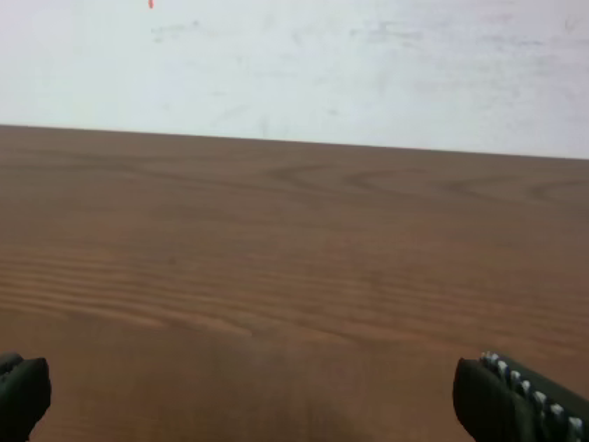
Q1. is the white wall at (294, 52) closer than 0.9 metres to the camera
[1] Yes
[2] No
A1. 1

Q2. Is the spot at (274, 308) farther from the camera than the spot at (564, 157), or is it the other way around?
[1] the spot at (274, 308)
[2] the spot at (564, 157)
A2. 2

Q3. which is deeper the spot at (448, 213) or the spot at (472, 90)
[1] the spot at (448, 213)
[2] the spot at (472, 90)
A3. 2

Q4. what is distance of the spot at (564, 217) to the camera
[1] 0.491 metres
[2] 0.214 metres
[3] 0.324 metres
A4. 1

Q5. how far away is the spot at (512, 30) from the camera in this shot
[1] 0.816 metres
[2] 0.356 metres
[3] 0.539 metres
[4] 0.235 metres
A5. 3

